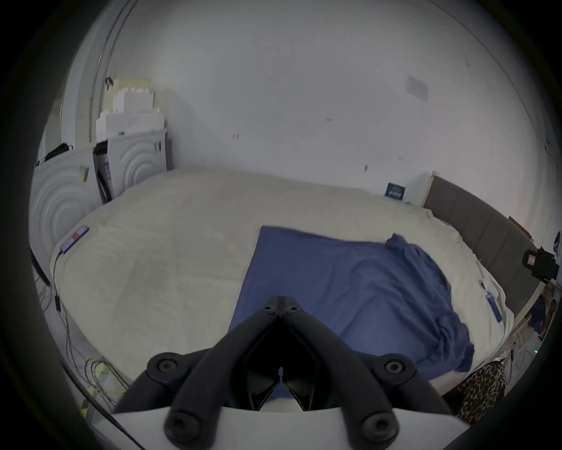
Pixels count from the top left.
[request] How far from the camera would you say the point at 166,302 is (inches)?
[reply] 10.0 inches.
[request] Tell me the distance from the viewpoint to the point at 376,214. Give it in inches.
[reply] 29.8 inches.
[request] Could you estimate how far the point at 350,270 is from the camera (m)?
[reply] 0.391 metres.
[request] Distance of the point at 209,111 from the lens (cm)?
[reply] 100.0 centimetres.
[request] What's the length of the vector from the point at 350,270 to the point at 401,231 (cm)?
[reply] 44.1 centimetres.
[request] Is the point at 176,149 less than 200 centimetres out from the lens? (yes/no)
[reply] Yes.
